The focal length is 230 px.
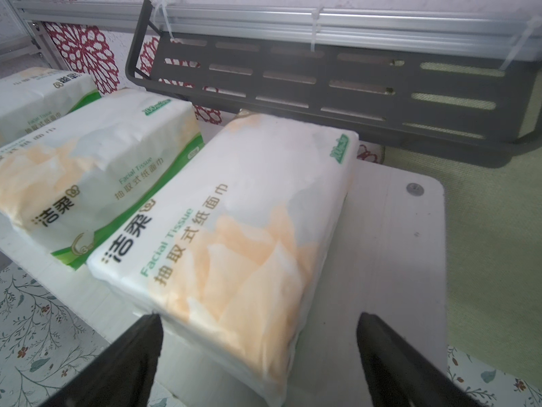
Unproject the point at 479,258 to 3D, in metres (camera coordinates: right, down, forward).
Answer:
(0.245, 0.060, 0.283)

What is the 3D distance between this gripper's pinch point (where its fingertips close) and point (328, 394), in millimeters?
47

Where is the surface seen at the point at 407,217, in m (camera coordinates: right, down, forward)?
(0.098, 0.009, 0.171)

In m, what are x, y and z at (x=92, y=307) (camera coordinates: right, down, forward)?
(-0.110, 0.059, 0.134)

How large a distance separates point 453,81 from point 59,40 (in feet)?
2.642

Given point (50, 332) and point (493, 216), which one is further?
point (50, 332)

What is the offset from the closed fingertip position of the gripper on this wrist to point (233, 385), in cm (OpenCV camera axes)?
(-1.4, 3.3, 1.4)

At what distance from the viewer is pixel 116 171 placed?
0.480ft

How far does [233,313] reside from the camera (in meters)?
0.075

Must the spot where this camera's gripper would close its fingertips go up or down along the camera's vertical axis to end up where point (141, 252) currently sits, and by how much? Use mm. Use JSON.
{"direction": "up", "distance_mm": 31}

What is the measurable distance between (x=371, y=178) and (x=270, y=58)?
0.703 feet

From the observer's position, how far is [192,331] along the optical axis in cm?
7.5

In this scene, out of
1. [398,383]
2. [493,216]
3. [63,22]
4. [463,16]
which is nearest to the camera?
[398,383]

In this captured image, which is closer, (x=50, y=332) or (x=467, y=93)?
(x=467, y=93)

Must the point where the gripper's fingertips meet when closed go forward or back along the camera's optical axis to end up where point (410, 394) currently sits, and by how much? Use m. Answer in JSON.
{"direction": "back", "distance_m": 0.026}

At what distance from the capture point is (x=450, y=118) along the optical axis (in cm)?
24.6

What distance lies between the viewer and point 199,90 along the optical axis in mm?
324

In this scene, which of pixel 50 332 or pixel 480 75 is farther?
pixel 50 332

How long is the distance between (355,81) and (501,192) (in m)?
0.186

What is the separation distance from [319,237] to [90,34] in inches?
26.41

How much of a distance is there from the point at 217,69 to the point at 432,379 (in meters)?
0.372

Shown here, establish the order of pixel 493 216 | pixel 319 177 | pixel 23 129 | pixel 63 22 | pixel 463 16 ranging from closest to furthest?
pixel 319 177
pixel 23 129
pixel 463 16
pixel 493 216
pixel 63 22

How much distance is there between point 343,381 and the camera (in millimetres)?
111

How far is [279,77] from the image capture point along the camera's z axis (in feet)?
0.987

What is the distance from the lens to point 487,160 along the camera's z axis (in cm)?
23.0

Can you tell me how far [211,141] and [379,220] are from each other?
0.129 meters

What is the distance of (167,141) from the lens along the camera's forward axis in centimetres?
17.6
